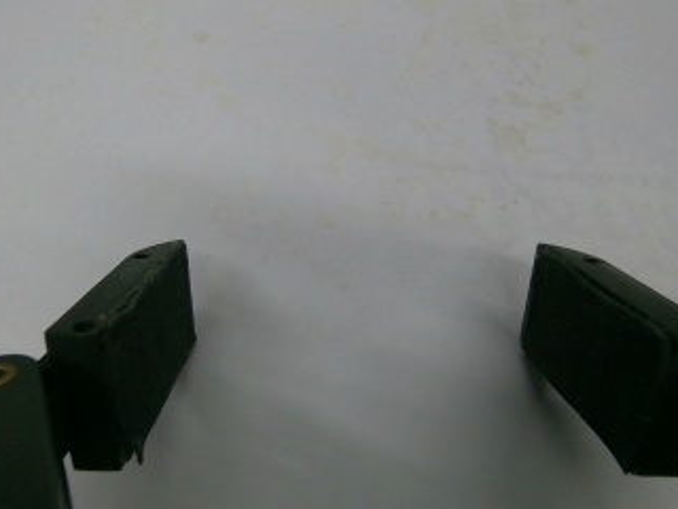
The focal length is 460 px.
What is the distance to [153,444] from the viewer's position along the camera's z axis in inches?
3.79

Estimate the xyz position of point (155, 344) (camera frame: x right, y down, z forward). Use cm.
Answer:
(-3.0, 1.5, 7.5)

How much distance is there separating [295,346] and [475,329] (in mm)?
44

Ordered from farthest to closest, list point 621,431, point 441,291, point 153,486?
point 441,291
point 153,486
point 621,431

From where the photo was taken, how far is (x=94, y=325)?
0.062 meters

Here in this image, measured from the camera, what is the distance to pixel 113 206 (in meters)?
0.121

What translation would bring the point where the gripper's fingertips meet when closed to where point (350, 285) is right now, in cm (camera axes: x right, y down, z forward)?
(-0.1, 0.1, 0.3)

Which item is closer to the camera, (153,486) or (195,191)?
(153,486)

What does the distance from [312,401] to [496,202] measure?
0.074 m

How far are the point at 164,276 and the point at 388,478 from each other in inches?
2.45

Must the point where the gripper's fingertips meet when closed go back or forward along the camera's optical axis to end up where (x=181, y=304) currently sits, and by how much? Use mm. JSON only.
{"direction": "back", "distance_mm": 28}

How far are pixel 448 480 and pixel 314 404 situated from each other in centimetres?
3.2

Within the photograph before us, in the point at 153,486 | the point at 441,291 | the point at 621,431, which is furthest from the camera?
the point at 441,291

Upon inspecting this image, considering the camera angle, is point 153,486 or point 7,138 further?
point 7,138

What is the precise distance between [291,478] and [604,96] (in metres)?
0.149

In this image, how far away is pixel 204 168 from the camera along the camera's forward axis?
12.9 centimetres

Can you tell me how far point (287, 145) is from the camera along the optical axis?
0.441 ft

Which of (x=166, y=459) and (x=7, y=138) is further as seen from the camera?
(x=7, y=138)

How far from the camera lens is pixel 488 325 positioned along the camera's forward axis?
0.114 metres

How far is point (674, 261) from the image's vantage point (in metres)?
0.126

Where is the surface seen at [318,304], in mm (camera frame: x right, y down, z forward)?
(-5, 12, 113)

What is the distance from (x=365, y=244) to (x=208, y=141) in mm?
56

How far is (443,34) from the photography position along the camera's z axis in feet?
0.527

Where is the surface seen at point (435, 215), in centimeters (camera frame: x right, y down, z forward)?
(2.6, -1.1, 12.7)

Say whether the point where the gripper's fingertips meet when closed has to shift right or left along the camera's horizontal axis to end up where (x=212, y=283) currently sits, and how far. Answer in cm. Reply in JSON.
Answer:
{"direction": "left", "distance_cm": 3.5}

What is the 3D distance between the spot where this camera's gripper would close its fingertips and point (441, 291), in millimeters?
22

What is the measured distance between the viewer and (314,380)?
105 mm
